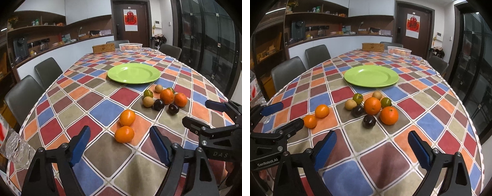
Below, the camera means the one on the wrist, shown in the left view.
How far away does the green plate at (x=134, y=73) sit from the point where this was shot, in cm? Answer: That's 38.3 cm.
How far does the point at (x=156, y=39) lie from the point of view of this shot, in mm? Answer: Approximately 1706 mm.
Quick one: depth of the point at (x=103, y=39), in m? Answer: Looks like 1.639 m.
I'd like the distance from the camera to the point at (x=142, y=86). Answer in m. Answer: 0.304 m or so.
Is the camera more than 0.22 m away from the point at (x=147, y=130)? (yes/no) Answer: No
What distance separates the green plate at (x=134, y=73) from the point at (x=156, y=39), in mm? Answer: Estimated: 2074 mm.
